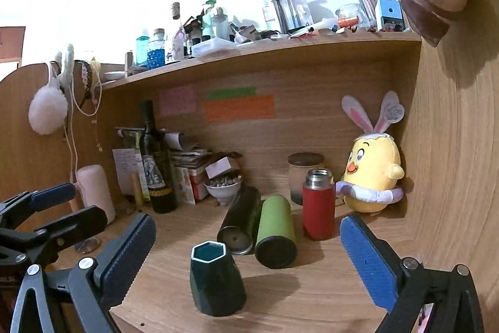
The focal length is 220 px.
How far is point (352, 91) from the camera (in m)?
0.497
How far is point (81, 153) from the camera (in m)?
0.473
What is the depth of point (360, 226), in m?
0.091
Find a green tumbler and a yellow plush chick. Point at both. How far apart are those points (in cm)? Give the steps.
Green tumbler: pixel (275, 248), depth ≈ 31.0 cm
Yellow plush chick: pixel (372, 168), depth ≈ 38.7 cm
Difference in the image plane ≈ 23.8 cm
Depth difference = 38.7 − 31.0 = 7.7 cm
Straight-line distance = √(difference in the image plane² + depth difference²) = √(23.8² + 7.7²) = 25.0 cm
